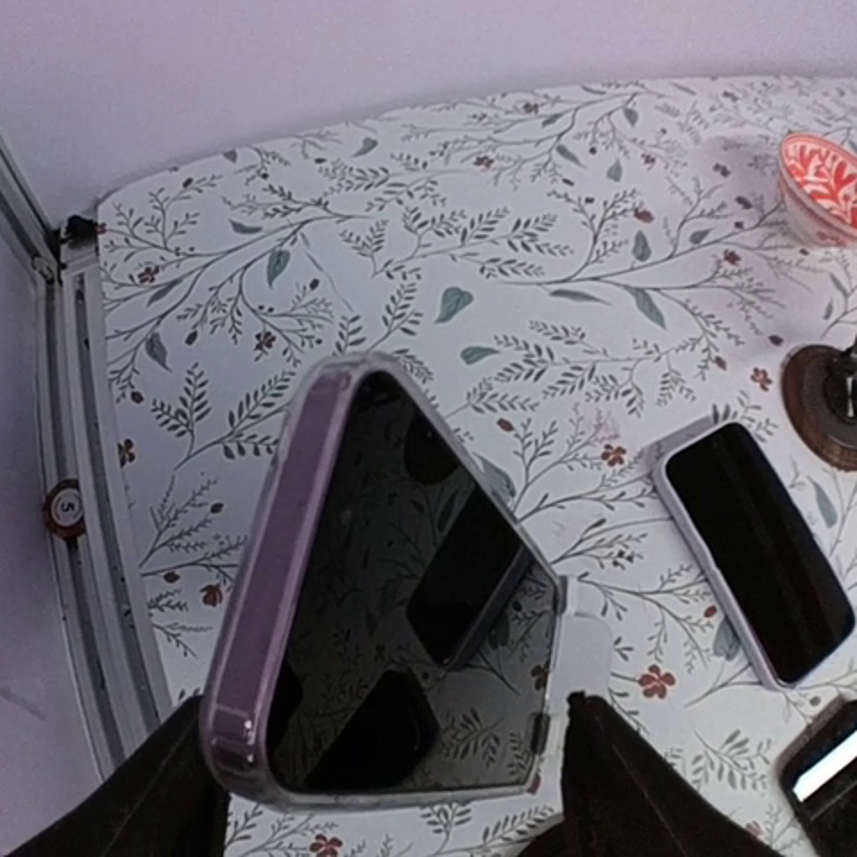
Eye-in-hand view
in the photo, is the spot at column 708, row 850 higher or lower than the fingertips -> lower
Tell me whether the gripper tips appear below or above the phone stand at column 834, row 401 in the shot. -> below
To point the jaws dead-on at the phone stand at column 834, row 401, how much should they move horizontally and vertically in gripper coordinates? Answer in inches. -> right 11.2, down 1.7
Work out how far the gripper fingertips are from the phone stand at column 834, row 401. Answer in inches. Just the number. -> 14.7
